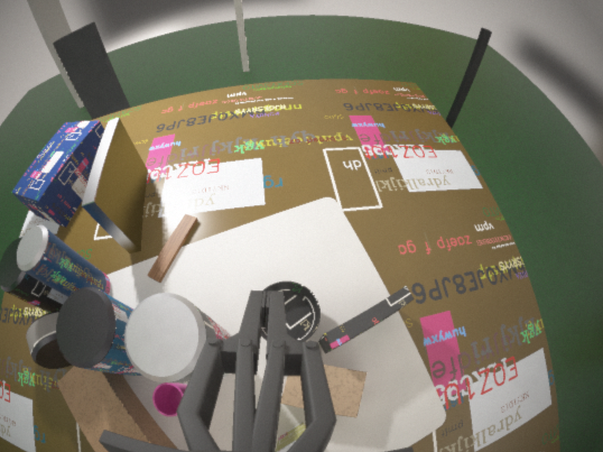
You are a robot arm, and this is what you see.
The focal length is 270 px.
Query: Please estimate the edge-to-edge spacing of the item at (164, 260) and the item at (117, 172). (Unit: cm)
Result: 3.5 cm
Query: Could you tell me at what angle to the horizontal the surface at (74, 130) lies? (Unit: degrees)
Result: 0°
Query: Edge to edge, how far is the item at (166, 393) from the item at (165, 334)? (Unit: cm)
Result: 1.0 cm
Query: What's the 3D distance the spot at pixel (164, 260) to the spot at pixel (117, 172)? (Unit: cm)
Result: 13.1 cm
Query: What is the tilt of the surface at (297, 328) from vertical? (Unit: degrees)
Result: 90°
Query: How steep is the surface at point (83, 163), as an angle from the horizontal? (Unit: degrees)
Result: 90°
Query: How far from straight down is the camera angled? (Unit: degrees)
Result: 31°
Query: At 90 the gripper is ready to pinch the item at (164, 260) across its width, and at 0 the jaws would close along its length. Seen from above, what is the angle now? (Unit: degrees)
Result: 69°
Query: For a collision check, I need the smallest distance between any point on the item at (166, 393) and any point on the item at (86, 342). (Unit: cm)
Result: 2.7 cm
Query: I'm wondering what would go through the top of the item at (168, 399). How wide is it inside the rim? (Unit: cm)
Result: 3.1 cm
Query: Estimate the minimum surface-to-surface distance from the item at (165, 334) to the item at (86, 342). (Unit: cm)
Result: 1.8 cm
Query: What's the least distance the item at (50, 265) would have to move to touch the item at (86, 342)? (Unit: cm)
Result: 4.2 cm
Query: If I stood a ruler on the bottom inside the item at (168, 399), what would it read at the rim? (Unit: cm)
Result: 3.4 cm
